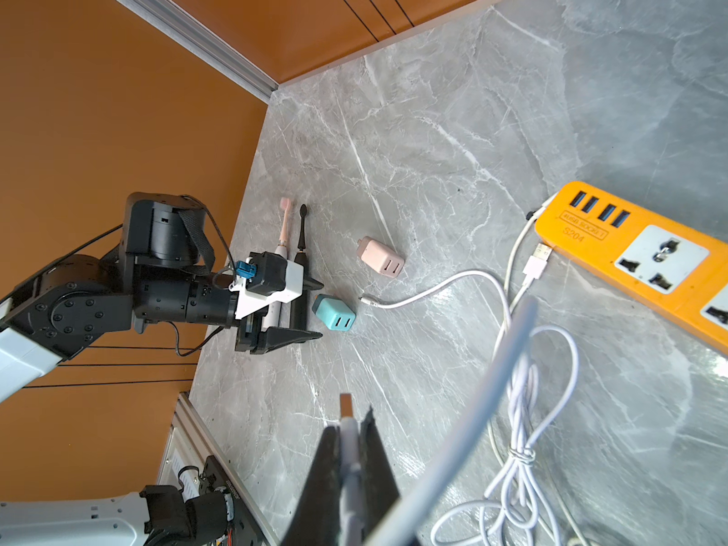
Question: Work out how far the white plug located at (349, 445) is from the camera's viewpoint. Roughly is fine.
Answer: 0.09 m

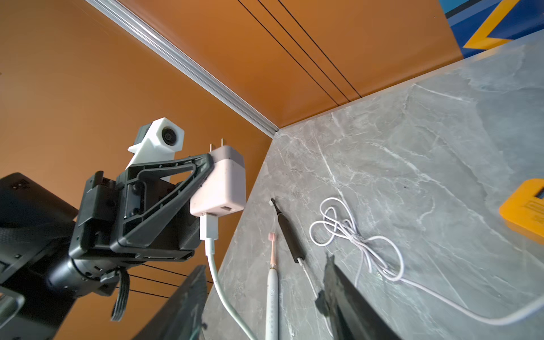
Question: Work out how far pixel (58, 267) is from the camera's viewpoint. Roughly is fine.
Answer: 0.17 m

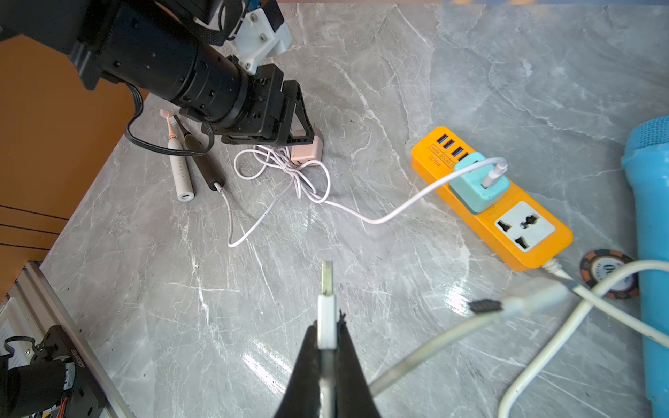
Question: Work out how far the white USB plug located at (326, 311) is from the camera's viewpoint. Roughly is fine.
Answer: 0.09 m

